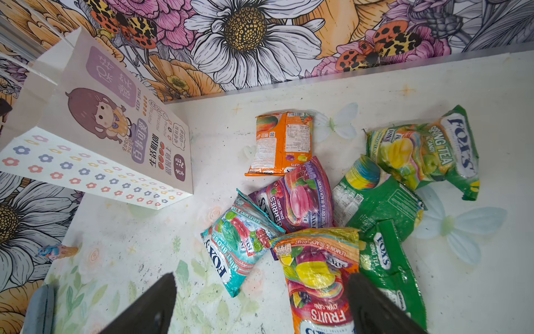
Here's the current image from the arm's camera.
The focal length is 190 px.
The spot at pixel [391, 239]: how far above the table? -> 4.9 centimeters
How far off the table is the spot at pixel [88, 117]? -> 23.1 centimeters
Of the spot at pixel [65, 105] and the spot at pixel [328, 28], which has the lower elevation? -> the spot at pixel [328, 28]
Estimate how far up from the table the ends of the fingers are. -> 25.4 centimeters
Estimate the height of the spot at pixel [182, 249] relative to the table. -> 0.0 centimeters
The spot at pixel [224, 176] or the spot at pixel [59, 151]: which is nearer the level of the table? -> the spot at pixel [224, 176]
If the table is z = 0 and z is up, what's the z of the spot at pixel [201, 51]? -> 10.9 centimeters
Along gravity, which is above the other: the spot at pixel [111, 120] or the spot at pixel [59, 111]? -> the spot at pixel [59, 111]
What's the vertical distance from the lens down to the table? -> 35.3 centimeters
